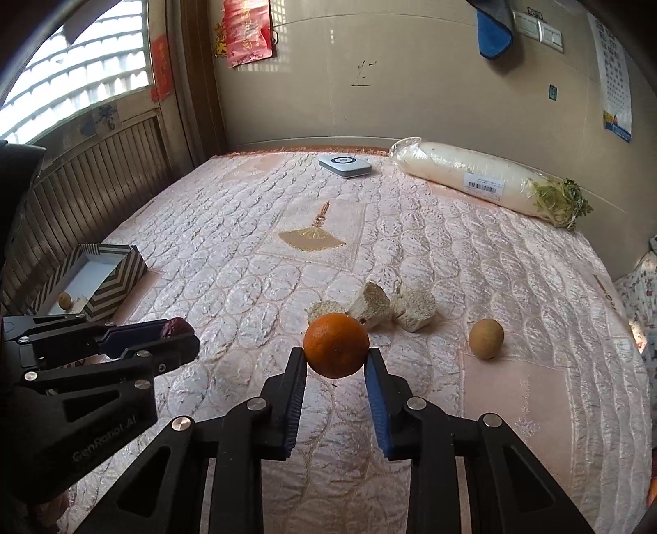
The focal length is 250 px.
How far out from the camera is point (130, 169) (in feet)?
1.44

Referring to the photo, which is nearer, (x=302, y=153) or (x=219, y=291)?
(x=219, y=291)

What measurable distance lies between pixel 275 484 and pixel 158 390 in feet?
0.36

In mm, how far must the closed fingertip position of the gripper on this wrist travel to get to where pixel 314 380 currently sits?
35

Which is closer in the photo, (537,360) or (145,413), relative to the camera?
(145,413)

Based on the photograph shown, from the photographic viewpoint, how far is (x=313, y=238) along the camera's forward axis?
0.859 ft

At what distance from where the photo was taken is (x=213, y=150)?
67.5 centimetres

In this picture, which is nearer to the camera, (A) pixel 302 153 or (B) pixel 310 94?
(A) pixel 302 153

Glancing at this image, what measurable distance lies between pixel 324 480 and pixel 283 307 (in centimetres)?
13.2

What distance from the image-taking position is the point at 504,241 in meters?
0.24

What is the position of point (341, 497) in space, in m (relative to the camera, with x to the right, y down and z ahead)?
(0.006, 0.109, 0.103)

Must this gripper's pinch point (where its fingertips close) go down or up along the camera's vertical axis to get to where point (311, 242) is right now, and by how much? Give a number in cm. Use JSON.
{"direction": "up", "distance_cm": 8.8}

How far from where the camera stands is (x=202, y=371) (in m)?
0.16

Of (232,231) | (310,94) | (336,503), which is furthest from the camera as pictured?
(310,94)

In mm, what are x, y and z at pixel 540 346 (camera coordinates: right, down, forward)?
(171, 43, 149)

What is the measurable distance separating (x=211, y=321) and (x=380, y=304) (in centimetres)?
13.6

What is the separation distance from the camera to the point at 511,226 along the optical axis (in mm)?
264

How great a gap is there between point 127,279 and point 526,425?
1.267 feet

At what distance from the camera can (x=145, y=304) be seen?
0.21m

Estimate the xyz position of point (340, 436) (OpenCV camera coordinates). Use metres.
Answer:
(0.006, 0.082, 0.128)

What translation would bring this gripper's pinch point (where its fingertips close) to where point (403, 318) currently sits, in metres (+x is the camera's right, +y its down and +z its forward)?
(0.050, -0.018, 0.043)

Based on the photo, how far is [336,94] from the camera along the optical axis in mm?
546

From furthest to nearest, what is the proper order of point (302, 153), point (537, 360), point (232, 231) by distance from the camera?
point (302, 153) > point (232, 231) > point (537, 360)

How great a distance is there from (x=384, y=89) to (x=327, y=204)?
1.620ft

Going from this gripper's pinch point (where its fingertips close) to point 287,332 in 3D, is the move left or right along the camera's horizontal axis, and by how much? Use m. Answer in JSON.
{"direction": "left", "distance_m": 0.032}

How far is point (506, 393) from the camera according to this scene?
0.13 m

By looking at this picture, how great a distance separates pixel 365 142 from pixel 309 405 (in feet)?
2.32
